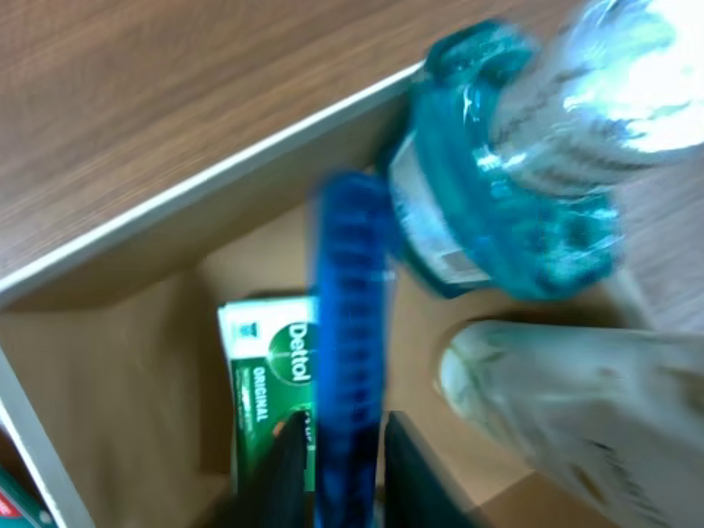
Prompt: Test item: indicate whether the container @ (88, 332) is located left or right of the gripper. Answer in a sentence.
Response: The lateral correction needed for the container @ (88, 332) is to the left.

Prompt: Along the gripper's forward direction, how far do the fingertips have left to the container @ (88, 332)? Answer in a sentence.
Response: Along where the gripper points, the separation between its tips and the container @ (88, 332) is 105mm.

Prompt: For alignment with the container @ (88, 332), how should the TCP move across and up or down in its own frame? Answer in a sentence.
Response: In the tool frame, pointing the fingers straight at the container @ (88, 332) calls for a shift of 115mm left and 47mm down.

